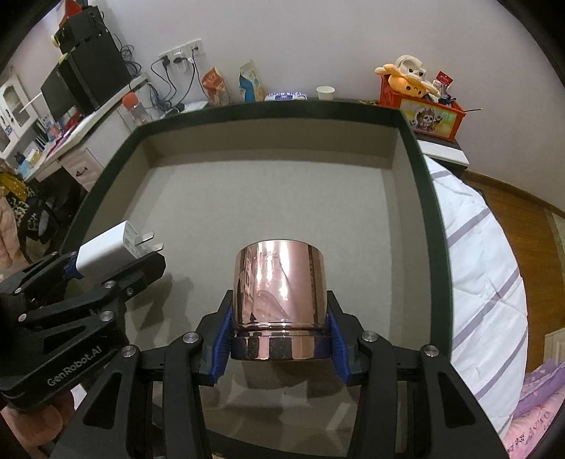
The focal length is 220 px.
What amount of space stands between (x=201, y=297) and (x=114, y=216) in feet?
0.475

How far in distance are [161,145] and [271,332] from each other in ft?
0.782

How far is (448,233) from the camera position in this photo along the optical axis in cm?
13.9

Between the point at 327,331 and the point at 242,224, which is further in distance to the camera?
the point at 242,224

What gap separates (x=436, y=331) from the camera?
0.074m

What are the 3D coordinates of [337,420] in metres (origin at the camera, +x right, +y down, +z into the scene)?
(0.035, 0.107, 0.095)

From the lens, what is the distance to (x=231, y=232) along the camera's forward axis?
16.7cm

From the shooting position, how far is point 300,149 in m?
0.189

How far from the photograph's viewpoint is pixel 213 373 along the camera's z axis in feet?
0.207

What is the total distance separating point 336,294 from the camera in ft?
0.439

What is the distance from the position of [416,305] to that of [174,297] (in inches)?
6.38

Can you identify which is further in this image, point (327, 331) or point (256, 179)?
point (256, 179)

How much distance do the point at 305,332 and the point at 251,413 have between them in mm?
78

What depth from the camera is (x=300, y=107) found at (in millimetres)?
159

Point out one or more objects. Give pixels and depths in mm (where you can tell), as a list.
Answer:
- white quilted bed (487, 282)
- shiny rose-gold metal cup (279, 300): 87 mm

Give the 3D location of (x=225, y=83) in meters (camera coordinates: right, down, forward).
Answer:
(-0.252, -0.755, 0.814)

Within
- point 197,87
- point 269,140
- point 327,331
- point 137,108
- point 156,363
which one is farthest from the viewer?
point 197,87

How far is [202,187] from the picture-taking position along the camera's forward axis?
0.196 m
